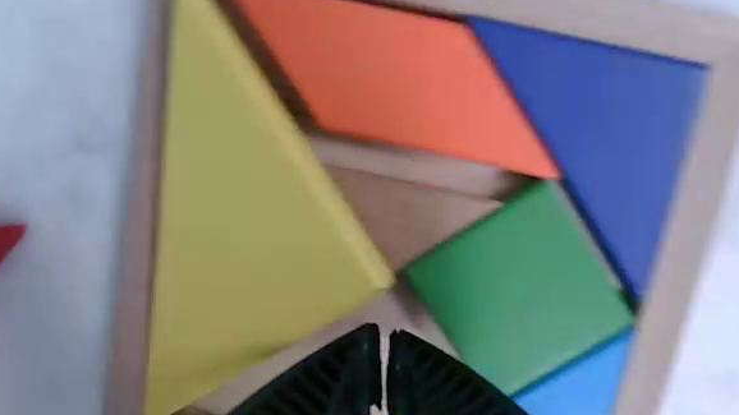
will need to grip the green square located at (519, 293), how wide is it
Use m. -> Close to 0.037m.
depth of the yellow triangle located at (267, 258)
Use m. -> The camera is 0.120m from the yellow triangle located at (267, 258).
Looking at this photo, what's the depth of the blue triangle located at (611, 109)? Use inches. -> Depth: 4.6in.
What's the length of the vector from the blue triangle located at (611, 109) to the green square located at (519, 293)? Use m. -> Looks like 0.043m.
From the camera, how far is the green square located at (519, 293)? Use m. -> I'd say 0.129m.
